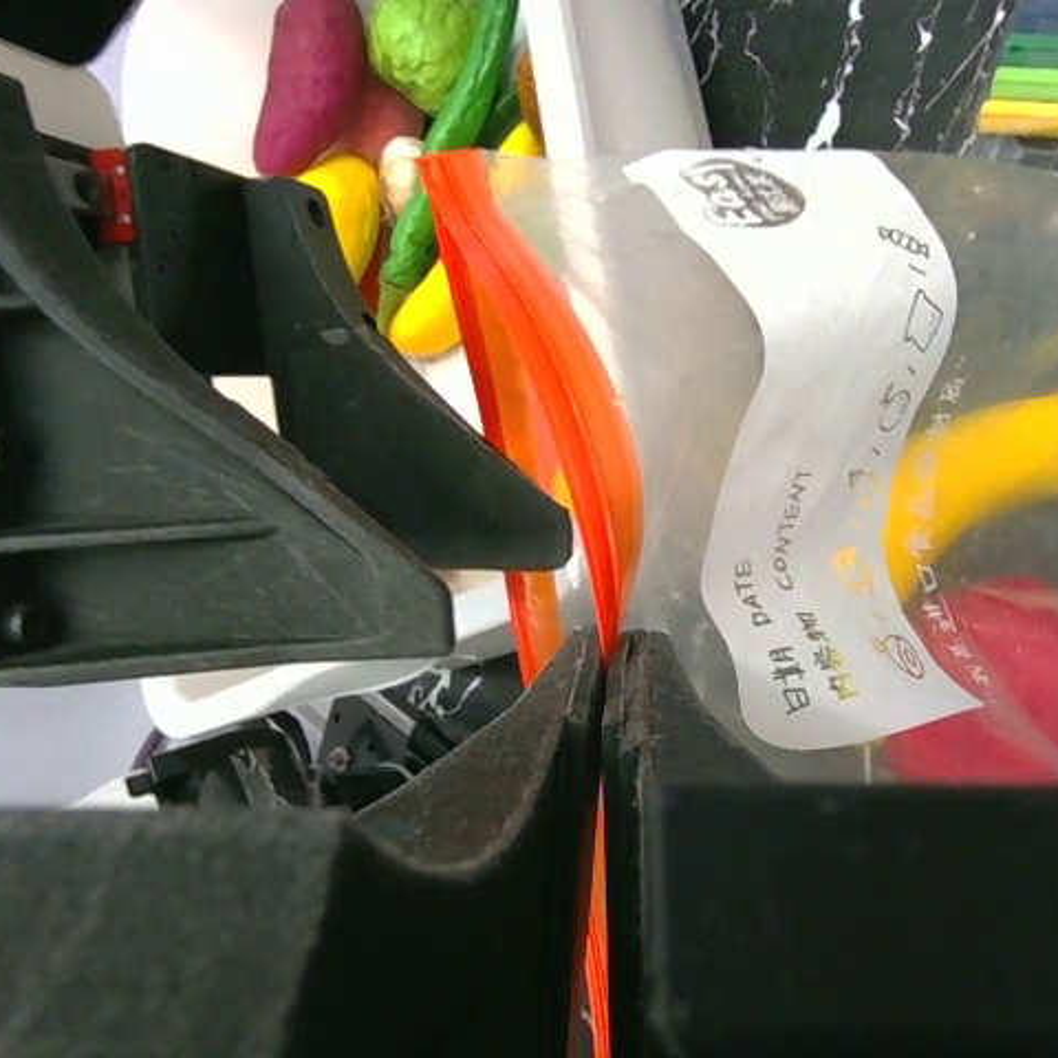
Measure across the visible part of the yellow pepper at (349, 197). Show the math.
True size ≈ 5.4 cm
Endpoints: (329, 159), (375, 244)
Size in pixels = √((375 - 329)² + (244 - 159)²) = 97 px
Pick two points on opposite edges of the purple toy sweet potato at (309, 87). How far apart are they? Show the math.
True size ≈ 4.8 cm
Endpoints: (268, 81), (359, 96)
Size in pixels = √((359 - 268)² + (96 - 81)²) = 92 px
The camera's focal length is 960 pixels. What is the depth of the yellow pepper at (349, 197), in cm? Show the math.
Distance = focal length · true size / size in pixels = 960 · 5.4 / 97 = 53.4 cm
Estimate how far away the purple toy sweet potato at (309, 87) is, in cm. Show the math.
Distance = focal length · true size / size in pixels = 960 · 4.8 / 92 = 50.1 cm
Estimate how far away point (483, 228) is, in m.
0.169
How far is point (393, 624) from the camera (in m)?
0.159
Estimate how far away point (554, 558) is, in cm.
22.9
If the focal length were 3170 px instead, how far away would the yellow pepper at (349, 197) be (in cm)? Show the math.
Distance = focal length · true size / size in pixels = 3170 · 5.4 / 97 = 176.5 cm
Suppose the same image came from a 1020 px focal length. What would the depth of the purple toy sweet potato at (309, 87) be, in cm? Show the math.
Distance = focal length · true size / size in pixels = 1020 · 4.8 / 92 = 53.2 cm
